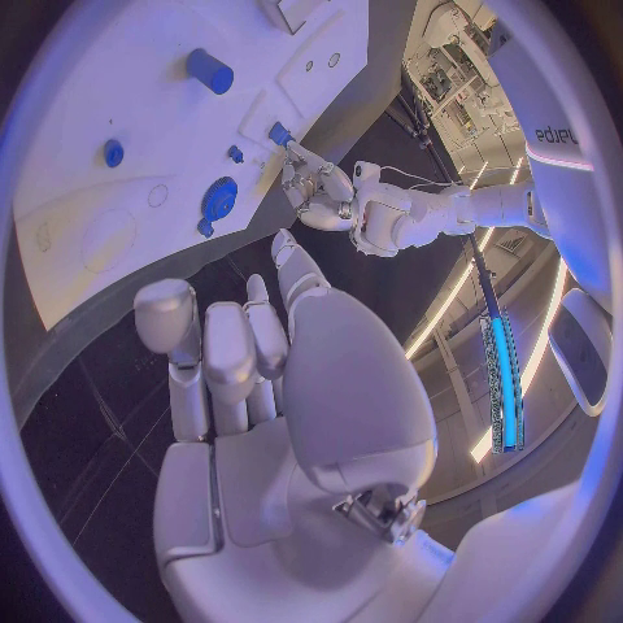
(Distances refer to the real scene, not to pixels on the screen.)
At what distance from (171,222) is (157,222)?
24mm

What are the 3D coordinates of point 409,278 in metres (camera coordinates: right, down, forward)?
(0.581, -0.145, 0.864)

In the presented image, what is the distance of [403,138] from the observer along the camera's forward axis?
506mm

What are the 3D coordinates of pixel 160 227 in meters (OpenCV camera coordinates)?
(-0.176, -0.081, 0.159)

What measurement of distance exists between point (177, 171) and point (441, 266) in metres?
1.147

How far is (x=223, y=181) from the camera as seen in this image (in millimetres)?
200

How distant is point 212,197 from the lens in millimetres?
197

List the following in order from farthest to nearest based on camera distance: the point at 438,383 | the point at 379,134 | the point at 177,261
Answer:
the point at 438,383 → the point at 379,134 → the point at 177,261

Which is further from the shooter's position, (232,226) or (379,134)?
(379,134)

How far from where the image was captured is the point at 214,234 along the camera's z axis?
11.46 inches

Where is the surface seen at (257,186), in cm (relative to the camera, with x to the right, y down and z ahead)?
(-9.1, -19.1, 29.4)

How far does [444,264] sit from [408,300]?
0.285 meters

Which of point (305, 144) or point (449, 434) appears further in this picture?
point (449, 434)

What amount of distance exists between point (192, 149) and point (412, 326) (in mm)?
1162

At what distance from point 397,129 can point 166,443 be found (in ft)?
4.407

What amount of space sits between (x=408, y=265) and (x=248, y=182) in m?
0.876

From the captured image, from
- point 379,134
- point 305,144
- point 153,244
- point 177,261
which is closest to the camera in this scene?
point 153,244

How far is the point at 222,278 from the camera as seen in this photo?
0.775 m

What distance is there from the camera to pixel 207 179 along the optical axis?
0.177 metres

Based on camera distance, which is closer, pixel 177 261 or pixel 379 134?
pixel 177 261

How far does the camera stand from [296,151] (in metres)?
0.220

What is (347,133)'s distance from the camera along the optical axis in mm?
415

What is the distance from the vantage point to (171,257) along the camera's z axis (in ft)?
0.720
